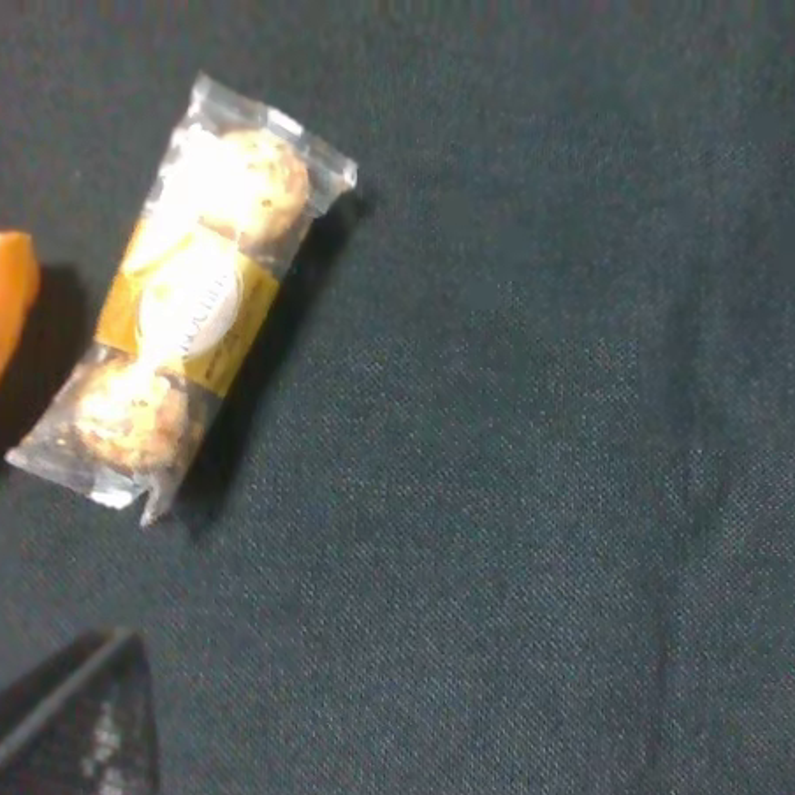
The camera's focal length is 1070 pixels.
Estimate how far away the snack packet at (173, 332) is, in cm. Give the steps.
Actual size ≈ 13.8 cm
Edge pixels: (90, 499), (284, 114)
Size in the image = sqrt((284 - 90)^2 + (499 - 114)^2) = 431 px
Depth = focal length * actual size / size in the image = 1070 * 13.8 / 431 = 34.3 cm
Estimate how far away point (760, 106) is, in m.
0.39
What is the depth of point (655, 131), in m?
0.38
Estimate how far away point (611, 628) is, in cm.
36.5
